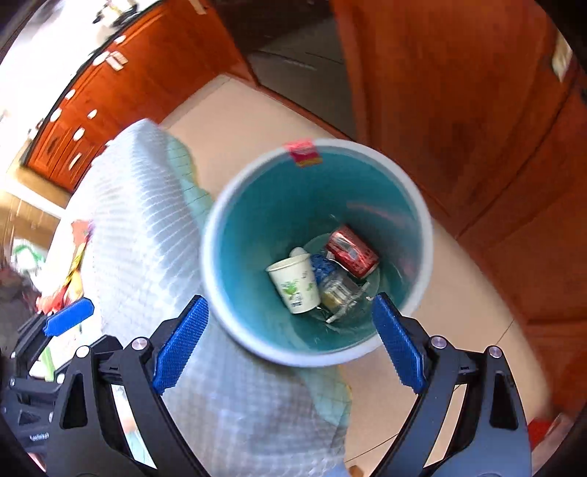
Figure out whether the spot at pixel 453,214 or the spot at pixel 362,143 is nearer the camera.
the spot at pixel 453,214

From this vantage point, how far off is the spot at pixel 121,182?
26.1cm

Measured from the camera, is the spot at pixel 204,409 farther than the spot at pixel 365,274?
nope

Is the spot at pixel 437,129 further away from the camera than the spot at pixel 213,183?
nope

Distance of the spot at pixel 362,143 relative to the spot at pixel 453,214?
30.3cm

